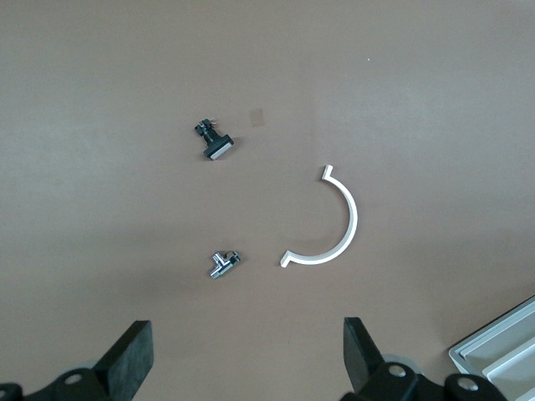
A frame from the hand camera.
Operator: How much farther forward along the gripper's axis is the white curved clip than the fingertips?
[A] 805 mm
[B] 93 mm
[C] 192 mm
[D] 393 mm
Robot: D
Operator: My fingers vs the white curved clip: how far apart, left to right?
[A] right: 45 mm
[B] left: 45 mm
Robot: A
